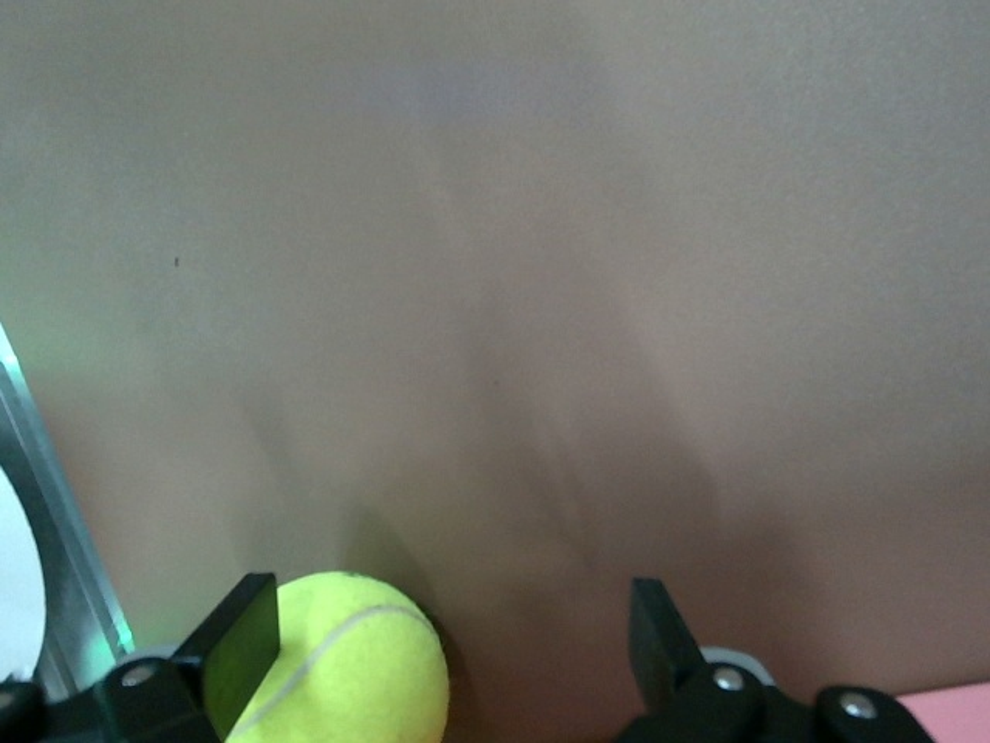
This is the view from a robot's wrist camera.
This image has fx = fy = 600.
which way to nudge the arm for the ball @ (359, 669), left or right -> left
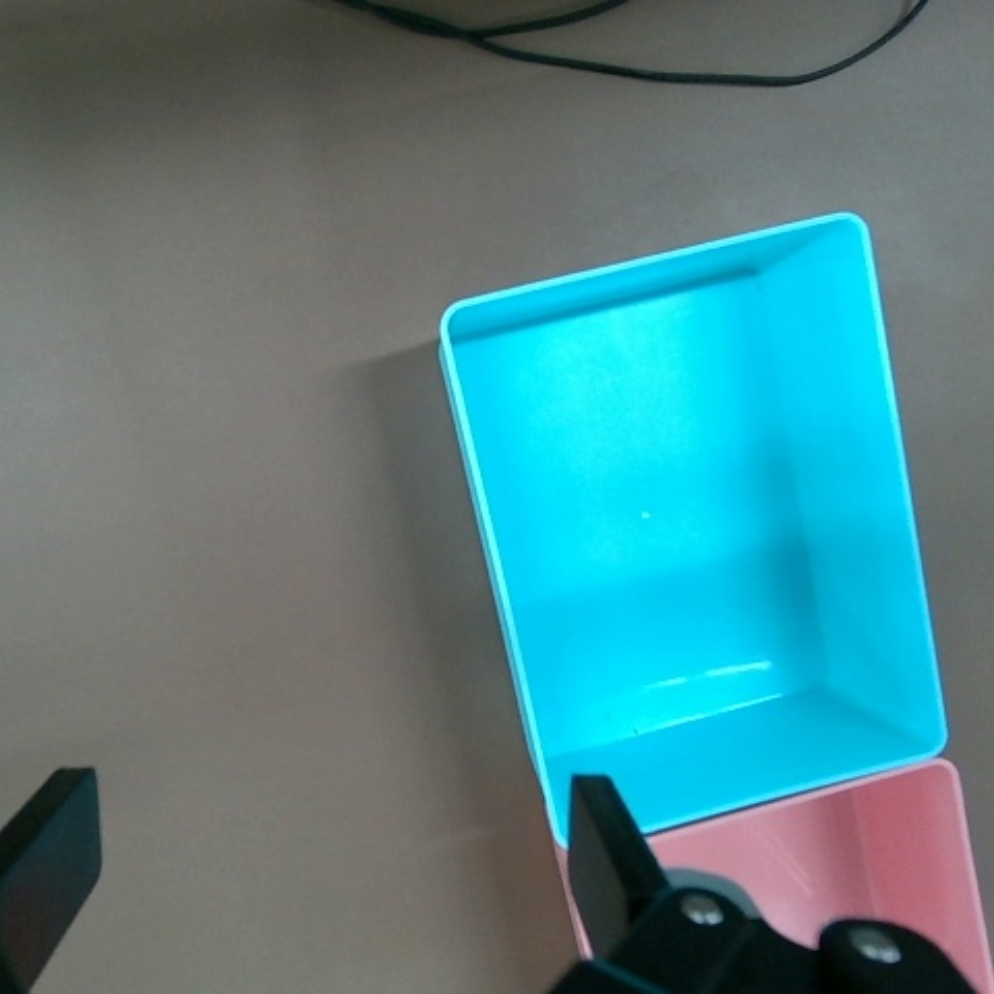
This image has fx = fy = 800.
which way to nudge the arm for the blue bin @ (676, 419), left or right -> right
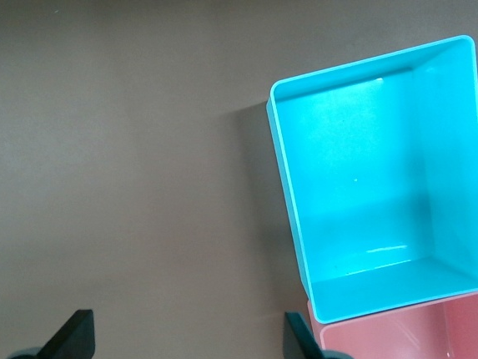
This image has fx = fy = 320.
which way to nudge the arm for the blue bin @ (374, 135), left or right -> right
